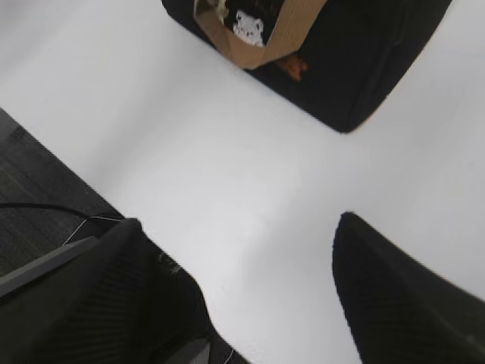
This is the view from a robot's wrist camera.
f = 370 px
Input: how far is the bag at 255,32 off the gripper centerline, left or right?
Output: right by 0.7 in
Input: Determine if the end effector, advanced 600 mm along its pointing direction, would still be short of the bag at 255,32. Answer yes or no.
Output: no
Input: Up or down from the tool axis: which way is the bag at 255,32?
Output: up
